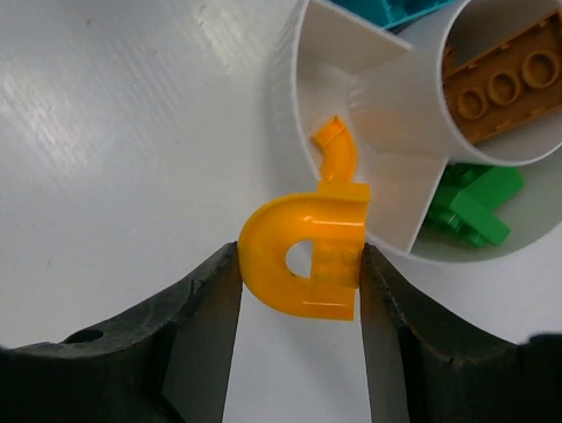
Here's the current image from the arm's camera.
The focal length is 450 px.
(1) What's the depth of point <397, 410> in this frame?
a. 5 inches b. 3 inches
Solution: b.
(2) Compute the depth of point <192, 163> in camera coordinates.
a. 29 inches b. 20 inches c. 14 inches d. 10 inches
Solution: d.
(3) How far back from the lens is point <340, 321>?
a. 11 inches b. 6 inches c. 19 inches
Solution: a.
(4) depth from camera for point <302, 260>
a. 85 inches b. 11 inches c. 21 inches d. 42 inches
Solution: b.
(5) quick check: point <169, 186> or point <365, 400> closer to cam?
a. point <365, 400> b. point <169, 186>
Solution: b.
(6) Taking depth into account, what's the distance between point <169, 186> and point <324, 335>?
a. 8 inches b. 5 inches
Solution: b.
